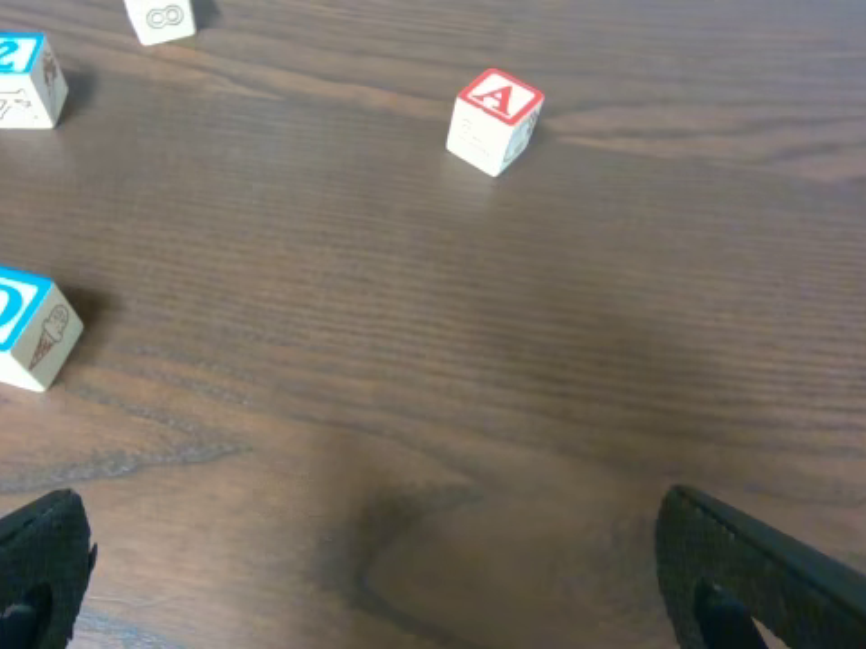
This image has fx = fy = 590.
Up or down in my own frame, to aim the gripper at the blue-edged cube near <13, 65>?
Up.

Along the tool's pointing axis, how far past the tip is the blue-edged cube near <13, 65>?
0.206 meters.

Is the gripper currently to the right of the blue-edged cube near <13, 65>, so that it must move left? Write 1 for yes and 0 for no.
1

